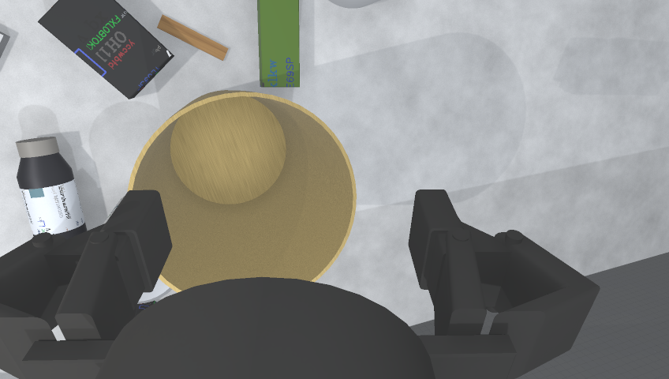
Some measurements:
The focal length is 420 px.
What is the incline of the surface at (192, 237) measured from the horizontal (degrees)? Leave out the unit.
89
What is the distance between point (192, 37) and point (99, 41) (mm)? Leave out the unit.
81
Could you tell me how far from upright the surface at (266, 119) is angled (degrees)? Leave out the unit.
90
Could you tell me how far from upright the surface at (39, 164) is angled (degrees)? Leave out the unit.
64
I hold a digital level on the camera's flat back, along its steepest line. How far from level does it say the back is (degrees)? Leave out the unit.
22
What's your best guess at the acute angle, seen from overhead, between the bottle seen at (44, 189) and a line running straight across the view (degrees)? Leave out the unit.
86
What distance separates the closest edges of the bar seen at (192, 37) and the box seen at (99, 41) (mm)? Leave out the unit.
8
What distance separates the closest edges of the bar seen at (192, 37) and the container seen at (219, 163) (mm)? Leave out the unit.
28
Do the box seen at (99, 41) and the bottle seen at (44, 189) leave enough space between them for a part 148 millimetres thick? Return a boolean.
False
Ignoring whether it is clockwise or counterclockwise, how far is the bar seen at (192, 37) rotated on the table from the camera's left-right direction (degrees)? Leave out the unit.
27
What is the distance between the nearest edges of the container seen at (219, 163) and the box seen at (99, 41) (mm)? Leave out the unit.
37
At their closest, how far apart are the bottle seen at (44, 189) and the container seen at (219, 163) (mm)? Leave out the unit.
83
